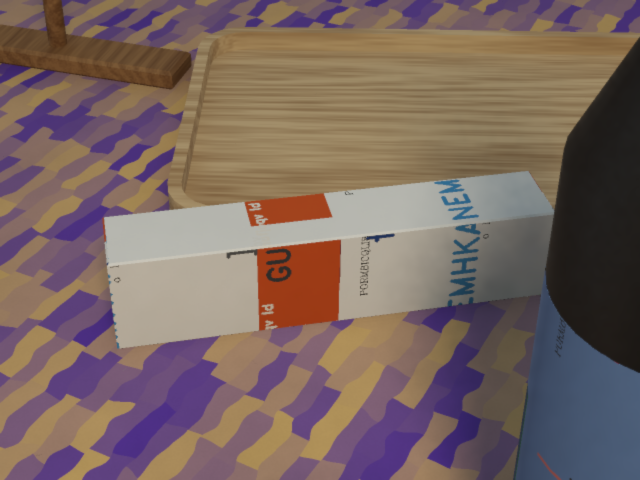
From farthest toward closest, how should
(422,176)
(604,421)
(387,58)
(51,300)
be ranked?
1. (387,58)
2. (422,176)
3. (51,300)
4. (604,421)

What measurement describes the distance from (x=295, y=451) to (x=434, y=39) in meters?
0.341

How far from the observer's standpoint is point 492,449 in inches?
17.96

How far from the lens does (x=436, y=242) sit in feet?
1.649

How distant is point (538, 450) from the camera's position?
31.5 cm

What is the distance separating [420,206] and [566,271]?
0.231m

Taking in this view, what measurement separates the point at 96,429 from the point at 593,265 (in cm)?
25.6

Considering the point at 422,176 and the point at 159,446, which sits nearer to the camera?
the point at 159,446

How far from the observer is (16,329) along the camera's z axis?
512mm

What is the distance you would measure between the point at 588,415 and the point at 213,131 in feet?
1.276

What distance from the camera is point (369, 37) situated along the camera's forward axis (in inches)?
28.18

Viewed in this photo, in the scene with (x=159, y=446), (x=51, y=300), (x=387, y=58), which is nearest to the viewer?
(x=159, y=446)

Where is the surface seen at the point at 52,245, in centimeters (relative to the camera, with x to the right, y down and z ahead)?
(-12.8, 0.3, 56.2)

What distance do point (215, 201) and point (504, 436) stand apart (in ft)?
0.664

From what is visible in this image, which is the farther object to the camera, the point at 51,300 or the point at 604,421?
the point at 51,300

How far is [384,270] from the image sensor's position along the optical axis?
0.506 metres

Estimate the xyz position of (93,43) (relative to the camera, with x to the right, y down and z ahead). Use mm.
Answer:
(-137, -119, 708)

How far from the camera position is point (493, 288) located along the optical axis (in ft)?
1.722

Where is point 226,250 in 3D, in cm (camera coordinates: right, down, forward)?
(-3.9, 0.4, 48.3)

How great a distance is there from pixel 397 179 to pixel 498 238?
108mm

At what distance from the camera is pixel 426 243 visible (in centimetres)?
50.2

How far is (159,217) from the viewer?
1.646 feet

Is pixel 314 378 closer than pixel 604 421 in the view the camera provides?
No
